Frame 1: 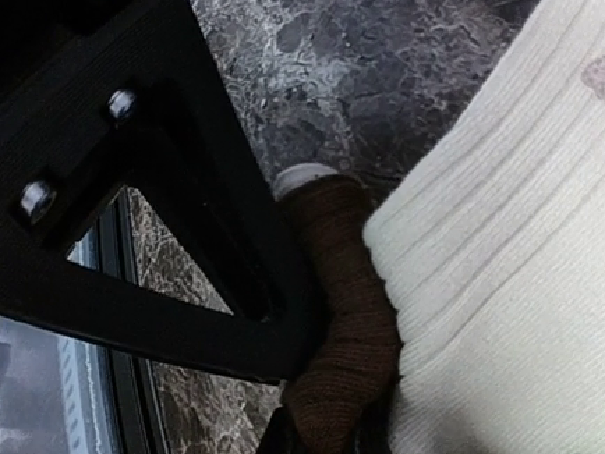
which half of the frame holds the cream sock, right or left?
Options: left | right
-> right
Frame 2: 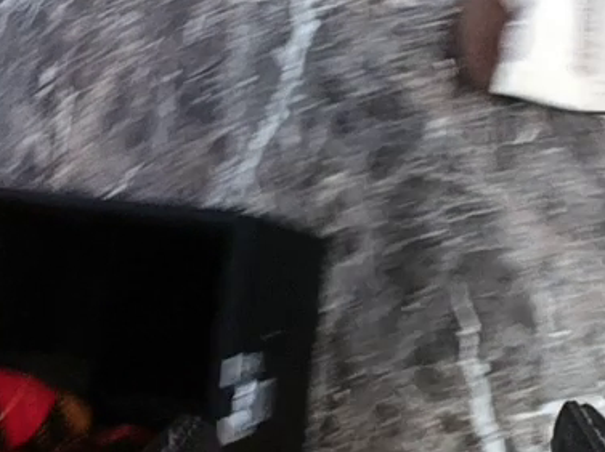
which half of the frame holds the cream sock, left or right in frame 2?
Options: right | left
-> right
